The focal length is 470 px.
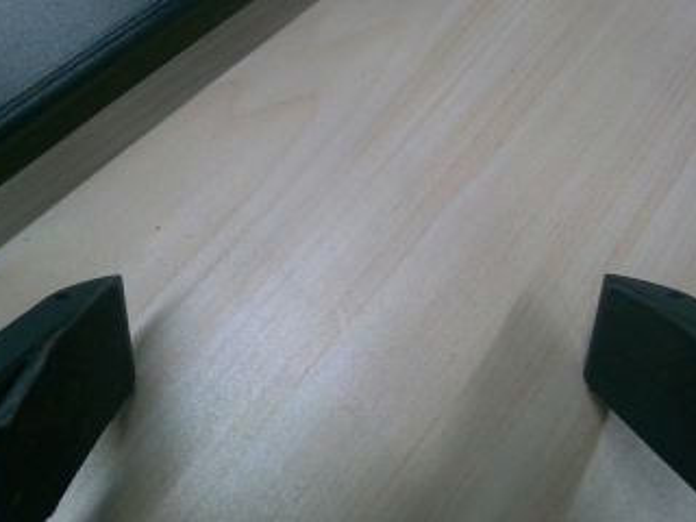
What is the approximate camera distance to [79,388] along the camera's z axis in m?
0.076

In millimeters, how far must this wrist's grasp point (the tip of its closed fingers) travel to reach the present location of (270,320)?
29

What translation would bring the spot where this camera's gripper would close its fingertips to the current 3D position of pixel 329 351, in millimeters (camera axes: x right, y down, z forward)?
(-6, 17, 13)

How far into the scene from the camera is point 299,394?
12.1 centimetres

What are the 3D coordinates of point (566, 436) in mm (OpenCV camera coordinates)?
(54, 43, 120)

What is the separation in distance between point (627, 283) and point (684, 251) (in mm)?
75

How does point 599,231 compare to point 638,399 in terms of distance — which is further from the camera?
point 599,231

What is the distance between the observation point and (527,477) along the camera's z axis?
115 mm

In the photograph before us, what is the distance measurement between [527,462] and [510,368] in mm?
23

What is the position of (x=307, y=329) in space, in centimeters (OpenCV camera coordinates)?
(-1.1, 1.9, 12.9)

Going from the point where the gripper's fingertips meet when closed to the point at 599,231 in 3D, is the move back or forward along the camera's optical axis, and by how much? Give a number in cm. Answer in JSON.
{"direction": "forward", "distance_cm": 3.4}

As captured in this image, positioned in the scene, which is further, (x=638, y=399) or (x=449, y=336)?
(x=449, y=336)

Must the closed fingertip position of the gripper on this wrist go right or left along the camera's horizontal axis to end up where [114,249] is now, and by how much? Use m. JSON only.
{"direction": "left", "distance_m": 0.071}

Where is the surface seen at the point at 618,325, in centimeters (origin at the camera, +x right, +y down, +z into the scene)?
(4.9, 1.2, 8.9)

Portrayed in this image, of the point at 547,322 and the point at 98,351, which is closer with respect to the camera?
the point at 98,351

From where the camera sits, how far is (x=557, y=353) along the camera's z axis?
5.11 inches

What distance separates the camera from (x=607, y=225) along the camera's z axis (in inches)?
5.87

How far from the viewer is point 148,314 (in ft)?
0.423

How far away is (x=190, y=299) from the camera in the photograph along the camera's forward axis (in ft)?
0.432

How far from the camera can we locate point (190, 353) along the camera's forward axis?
0.125m

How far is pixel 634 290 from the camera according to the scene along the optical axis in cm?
8.6

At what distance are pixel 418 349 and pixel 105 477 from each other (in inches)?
3.32

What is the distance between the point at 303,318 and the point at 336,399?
23 mm
